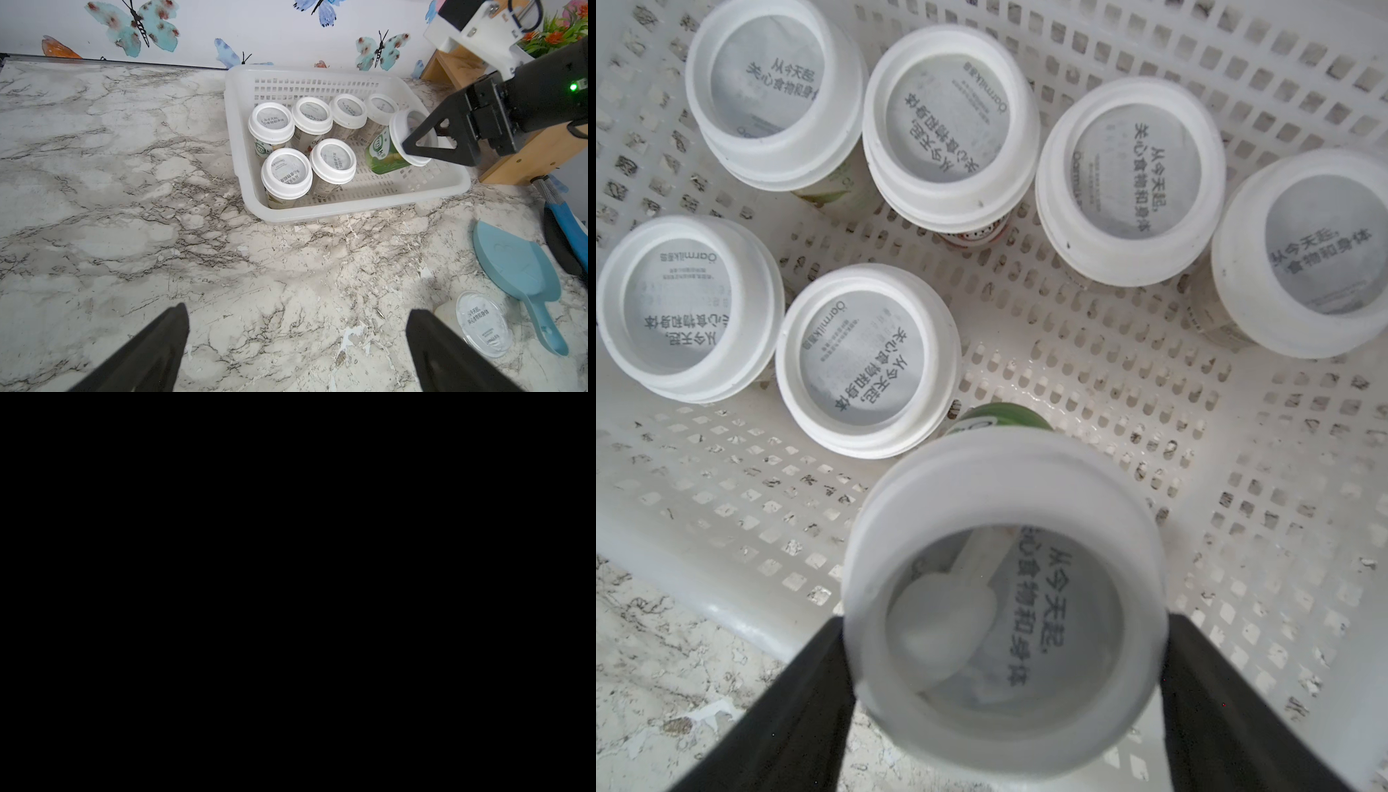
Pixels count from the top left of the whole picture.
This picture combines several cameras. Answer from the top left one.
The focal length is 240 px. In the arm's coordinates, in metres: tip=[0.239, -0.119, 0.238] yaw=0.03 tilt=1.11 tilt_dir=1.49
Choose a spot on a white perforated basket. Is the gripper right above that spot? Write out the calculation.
White perforated basket: pixel (357, 208)
Going straight down, the gripper lands at: (253, 351)
Offset right in the image: about 0.103 m
Offset up in the image: about 0.130 m
Image right, in the arm's axes = (cos(yaw), sin(yaw)) = (cos(0.03), sin(0.03)) = (1.000, 0.030)
Image up, in the arm's axes = (-sin(yaw), cos(yaw)) = (-0.030, 1.000)
Move = offset right * image right + offset up * image up = 0.103 * (1.000, 0.030) + 0.130 * (-0.030, 1.000) = (0.099, 0.133) m
Target = tip + move = (0.239, -0.119) + (0.099, 0.133) = (0.338, 0.014) m
Length of the move = sqrt(0.099^2 + 0.133^2) = 0.166 m
Lined up (within 0.02 m)? 0.166 >= 0.02, so no
